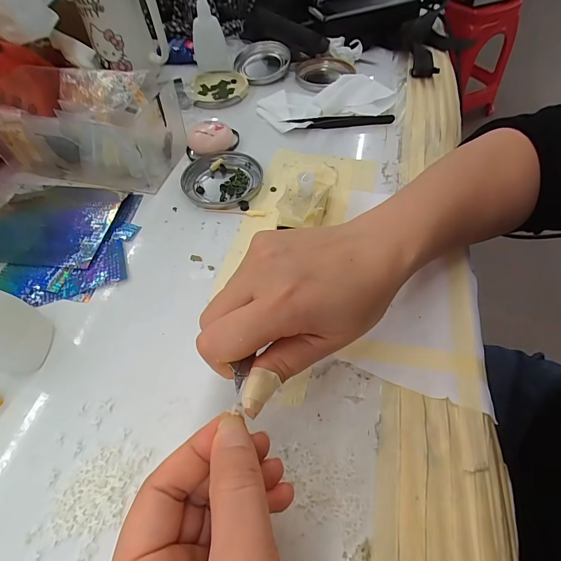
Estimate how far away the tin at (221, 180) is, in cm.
34.3
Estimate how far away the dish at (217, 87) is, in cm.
45.0
